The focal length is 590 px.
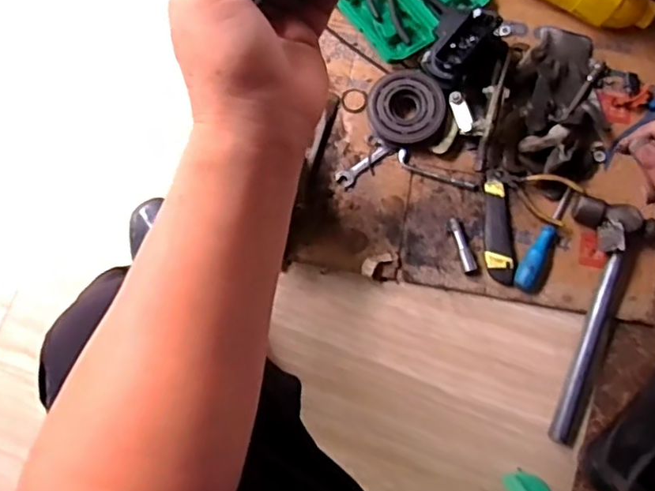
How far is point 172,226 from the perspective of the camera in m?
0.27

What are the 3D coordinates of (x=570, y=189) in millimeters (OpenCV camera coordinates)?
(349, -83, 829)

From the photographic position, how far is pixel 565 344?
0.83 m

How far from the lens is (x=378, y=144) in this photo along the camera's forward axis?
86.4 centimetres

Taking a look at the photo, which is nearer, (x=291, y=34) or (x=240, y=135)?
(x=240, y=135)

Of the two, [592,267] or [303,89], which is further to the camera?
[592,267]

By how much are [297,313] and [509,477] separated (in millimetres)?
351

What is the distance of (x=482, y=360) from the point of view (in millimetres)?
849

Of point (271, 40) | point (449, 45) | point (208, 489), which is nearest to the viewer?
point (271, 40)

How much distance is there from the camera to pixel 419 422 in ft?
2.76

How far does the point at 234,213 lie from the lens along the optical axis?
0.27 metres

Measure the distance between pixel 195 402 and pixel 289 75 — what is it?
0.16 metres

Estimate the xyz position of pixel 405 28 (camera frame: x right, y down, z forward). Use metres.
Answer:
(0.121, -0.333, 0.866)

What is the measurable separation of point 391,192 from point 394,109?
0.12m

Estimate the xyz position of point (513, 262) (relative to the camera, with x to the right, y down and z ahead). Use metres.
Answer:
(0.266, 0.021, 0.835)

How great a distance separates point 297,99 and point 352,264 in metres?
0.58

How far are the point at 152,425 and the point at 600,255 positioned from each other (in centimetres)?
74.0

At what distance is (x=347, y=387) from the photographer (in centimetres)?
85.4

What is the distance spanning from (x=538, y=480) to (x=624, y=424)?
14.0cm

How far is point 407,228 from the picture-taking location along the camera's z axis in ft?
2.81

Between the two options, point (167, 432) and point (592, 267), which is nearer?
point (167, 432)

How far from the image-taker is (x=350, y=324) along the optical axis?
0.85m

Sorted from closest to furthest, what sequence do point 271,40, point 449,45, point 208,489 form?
1. point 271,40
2. point 208,489
3. point 449,45
